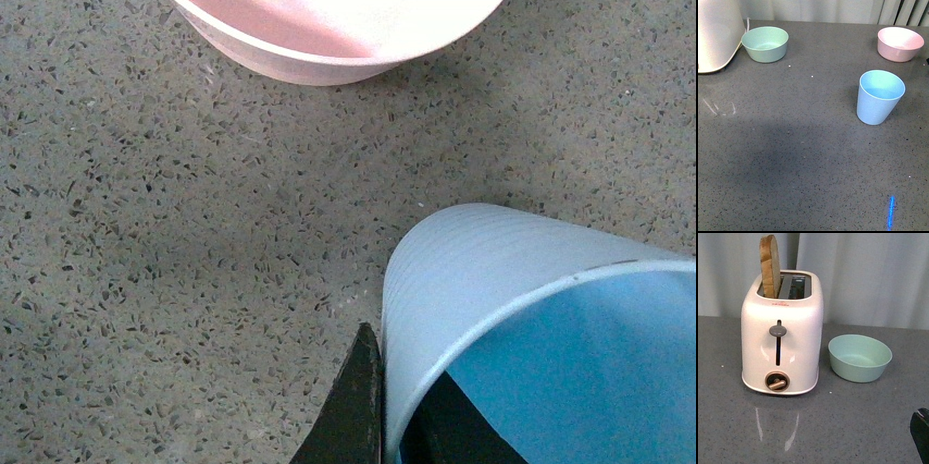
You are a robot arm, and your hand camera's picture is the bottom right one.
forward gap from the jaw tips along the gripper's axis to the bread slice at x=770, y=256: 36.9 cm
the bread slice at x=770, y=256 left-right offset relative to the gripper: Left by 1.3 cm
